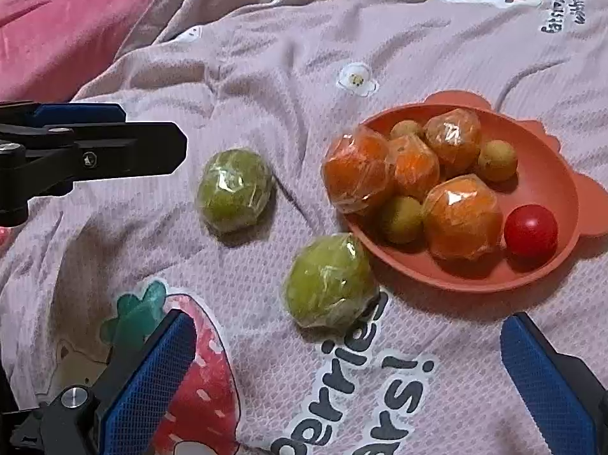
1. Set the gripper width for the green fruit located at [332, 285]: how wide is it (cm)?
Approximately 4.3 centimetres.
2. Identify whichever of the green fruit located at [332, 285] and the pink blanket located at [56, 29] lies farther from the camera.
The pink blanket.
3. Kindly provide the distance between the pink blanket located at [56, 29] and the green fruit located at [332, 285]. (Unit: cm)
Approximately 45.8 centimetres.
